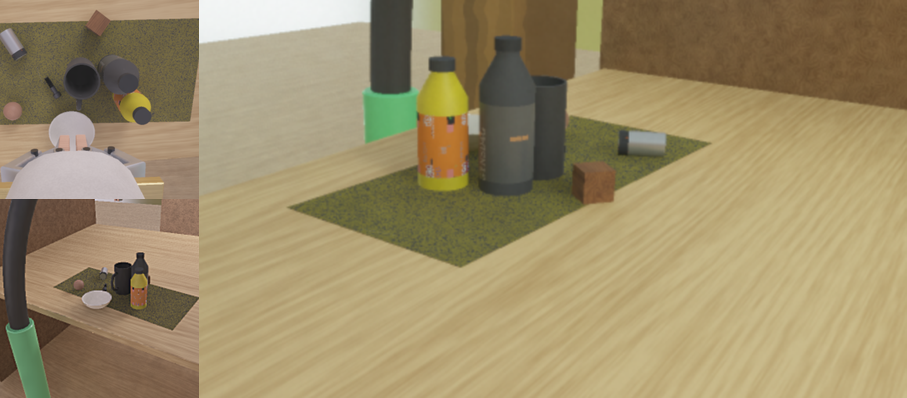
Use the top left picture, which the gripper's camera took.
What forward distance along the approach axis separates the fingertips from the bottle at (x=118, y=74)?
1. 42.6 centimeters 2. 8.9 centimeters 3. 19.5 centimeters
3
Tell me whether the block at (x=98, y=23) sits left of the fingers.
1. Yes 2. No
2
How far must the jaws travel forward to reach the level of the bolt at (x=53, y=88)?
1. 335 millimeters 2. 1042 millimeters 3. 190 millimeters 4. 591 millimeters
1
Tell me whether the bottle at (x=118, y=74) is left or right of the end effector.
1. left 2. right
2
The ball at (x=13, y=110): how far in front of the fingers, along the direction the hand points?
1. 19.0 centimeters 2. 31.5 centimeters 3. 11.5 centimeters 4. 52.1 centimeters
2
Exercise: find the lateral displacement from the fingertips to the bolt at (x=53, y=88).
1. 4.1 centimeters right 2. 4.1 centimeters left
2
